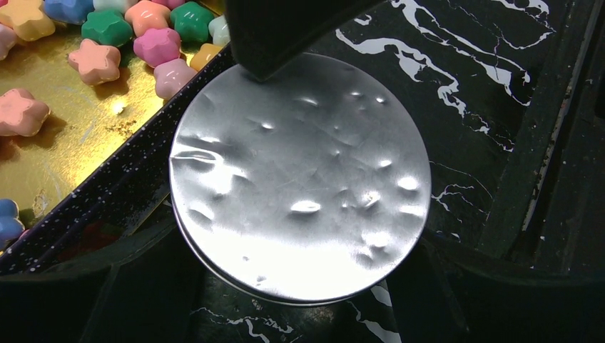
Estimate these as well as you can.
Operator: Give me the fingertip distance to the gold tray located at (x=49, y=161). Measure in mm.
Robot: 121
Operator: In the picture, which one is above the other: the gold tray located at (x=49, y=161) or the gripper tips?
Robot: the gold tray located at (x=49, y=161)
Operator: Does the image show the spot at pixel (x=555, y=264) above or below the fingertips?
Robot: below
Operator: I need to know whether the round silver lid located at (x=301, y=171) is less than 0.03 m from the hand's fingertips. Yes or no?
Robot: no
